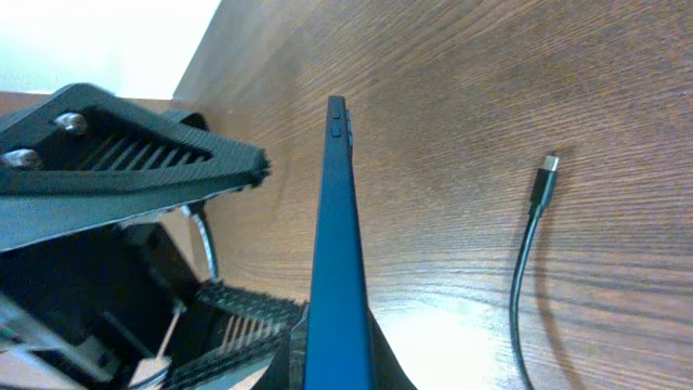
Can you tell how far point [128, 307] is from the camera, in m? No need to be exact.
0.15 metres
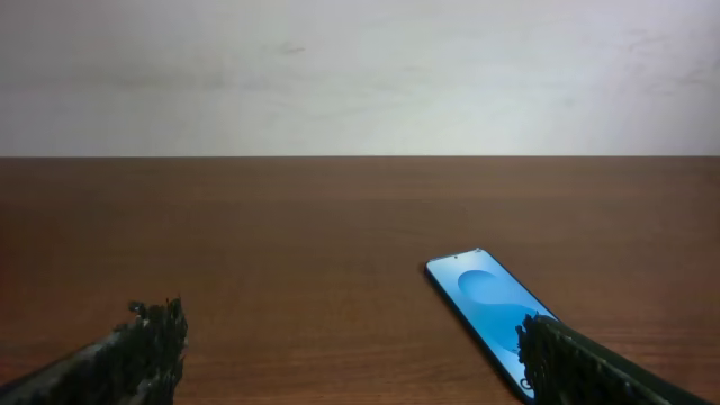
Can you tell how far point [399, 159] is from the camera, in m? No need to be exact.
0.62 metres
